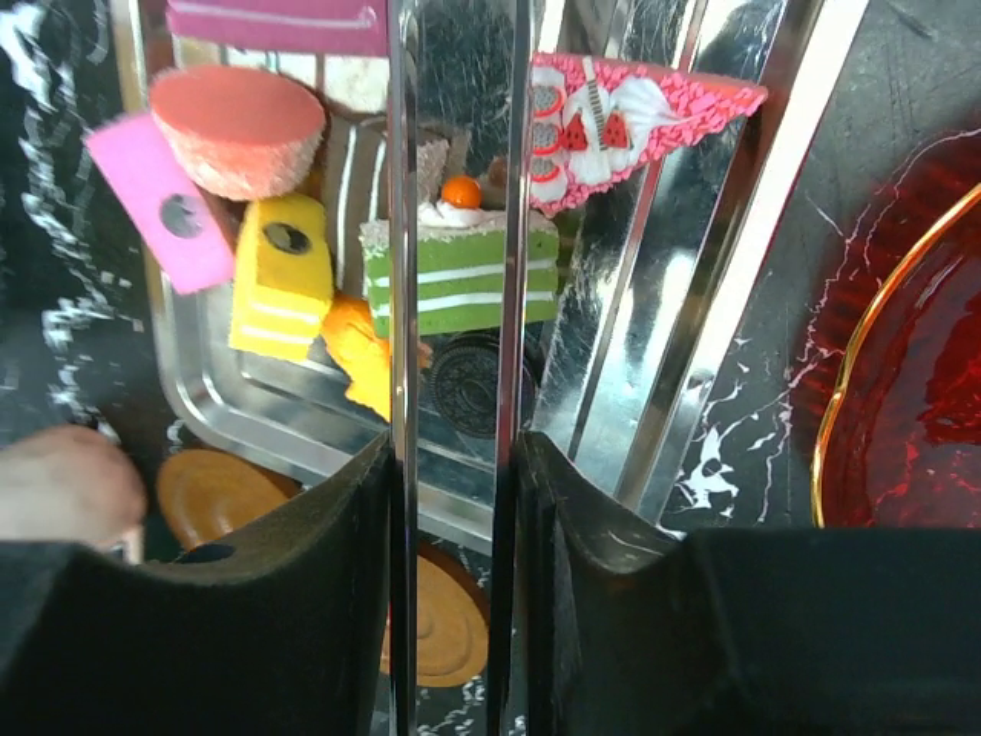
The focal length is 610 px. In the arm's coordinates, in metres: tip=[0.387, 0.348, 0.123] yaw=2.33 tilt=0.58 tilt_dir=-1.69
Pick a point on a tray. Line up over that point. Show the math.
Tray: pixel (662, 272)
Spot straight below the gripper: (565, 312)
Error right in the image ≈ 0.035 m
Error up in the image ≈ 0.021 m
Image right, in the arm's axes = (cos(yaw), sin(yaw)) = (cos(2.33), sin(2.33)) = (-0.688, 0.725)
Image up, in the arm's axes = (-sin(yaw), cos(yaw)) = (-0.725, -0.688)
Move = error right × image right + error up × image up = 0.035 × (-0.688, 0.725) + 0.021 × (-0.725, -0.688) = (-0.039, 0.011) m
New position = tip + move = (0.387, 0.348) + (-0.039, 0.011) = (0.348, 0.359) m
Length of the move = √((-0.039)² + 0.011²) = 0.041 m
Lined up already (within 0.02 m)? 0.041 ≥ 0.02, so no
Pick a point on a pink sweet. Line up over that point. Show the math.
Pink sweet: pixel (181, 223)
Spot straight below the gripper: (565, 312)
Error right in the image ≈ -0.142 m
Error up in the image ≈ 0.032 m
Image right, in the arm's axes = (cos(yaw), sin(yaw)) = (cos(2.33), sin(2.33)) = (-0.688, 0.725)
Image up, in the arm's axes = (-sin(yaw), cos(yaw)) = (-0.725, -0.688)
Move = error right × image right + error up × image up = -0.142 × (-0.688, 0.725) + 0.032 × (-0.725, -0.688) = (0.074, -0.125) m
New position = tip + move = (0.387, 0.348) + (0.074, -0.125) = (0.461, 0.223) m
Length of the move = √(0.074² + (-0.125)²) = 0.145 m
Lined up already (within 0.02 m)? 0.145 ≥ 0.02, so no
